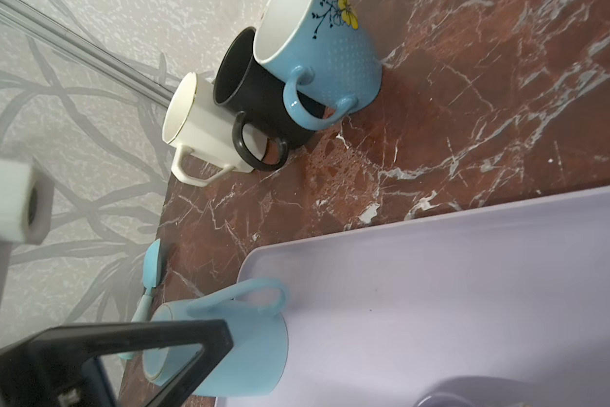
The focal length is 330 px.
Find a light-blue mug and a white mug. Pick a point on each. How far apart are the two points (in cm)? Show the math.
Light-blue mug: pixel (313, 45), depth ≈ 25.1 cm
White mug: pixel (200, 123), depth ≈ 36.6 cm
Offset in the image plane ≈ 12.9 cm
Depth offset = 36.6 - 25.1 = 11.5 cm
Total distance = √(offset in the image plane² + depth offset²) = √(12.9² + 11.5²) = 17.3 cm
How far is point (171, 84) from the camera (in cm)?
75.6
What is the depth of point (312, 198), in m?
0.345
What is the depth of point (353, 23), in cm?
26.4
